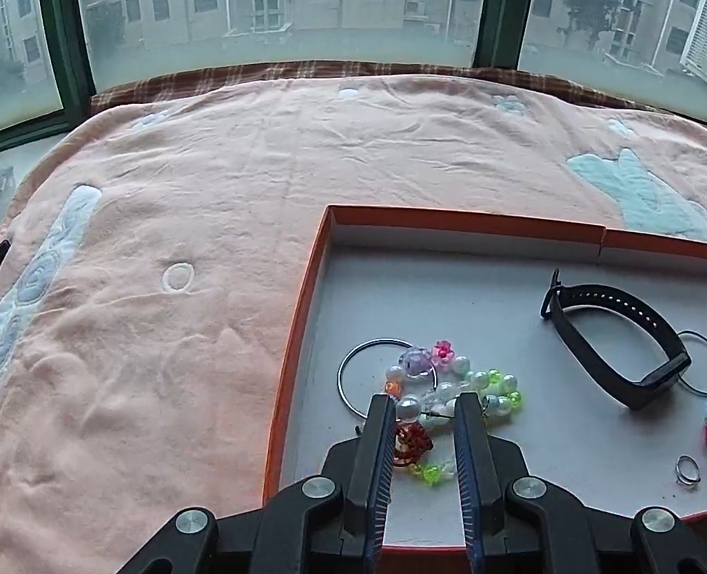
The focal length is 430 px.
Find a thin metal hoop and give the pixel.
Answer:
(357,374)

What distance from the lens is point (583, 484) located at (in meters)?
0.16

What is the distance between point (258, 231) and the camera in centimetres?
29.1

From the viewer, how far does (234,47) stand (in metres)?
0.49

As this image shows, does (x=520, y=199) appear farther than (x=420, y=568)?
Yes

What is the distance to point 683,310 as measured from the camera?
0.23m

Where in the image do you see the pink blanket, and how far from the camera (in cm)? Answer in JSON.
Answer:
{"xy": [150, 367], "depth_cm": 21.9}

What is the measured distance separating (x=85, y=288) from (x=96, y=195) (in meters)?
0.12

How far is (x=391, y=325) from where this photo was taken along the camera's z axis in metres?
0.23

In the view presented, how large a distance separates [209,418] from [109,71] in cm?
57.1

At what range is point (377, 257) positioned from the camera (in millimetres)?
267

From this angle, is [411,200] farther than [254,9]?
No

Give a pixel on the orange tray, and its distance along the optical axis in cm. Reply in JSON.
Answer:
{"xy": [460, 219], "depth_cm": 25.5}

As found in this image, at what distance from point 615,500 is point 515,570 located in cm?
14.1

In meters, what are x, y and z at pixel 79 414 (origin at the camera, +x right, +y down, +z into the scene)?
(-0.160, 0.069, 0.197)

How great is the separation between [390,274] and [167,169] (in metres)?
0.24

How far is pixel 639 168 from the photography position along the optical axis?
1.175ft

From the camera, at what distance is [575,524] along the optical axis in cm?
5.9

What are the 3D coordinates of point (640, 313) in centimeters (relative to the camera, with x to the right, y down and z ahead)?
(17.2, 1.6, 21.4)
